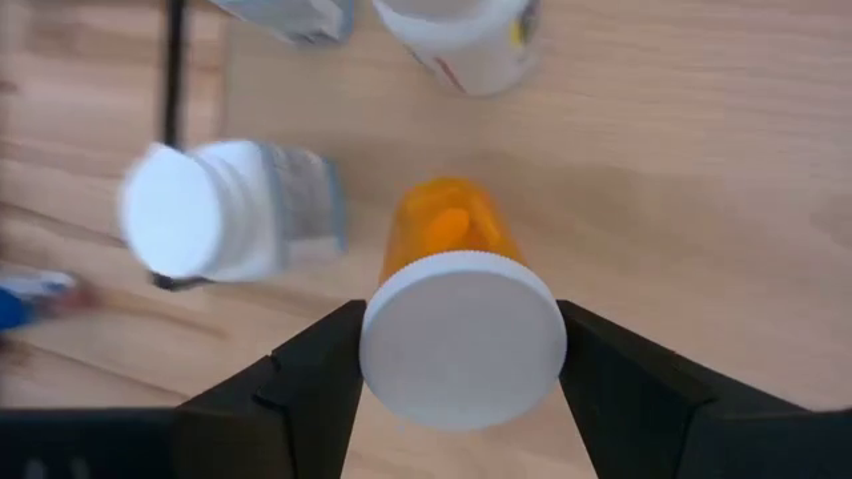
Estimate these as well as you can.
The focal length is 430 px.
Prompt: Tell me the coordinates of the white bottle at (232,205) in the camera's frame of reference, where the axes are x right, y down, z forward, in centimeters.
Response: [-5.8, -1.2, 13.1]

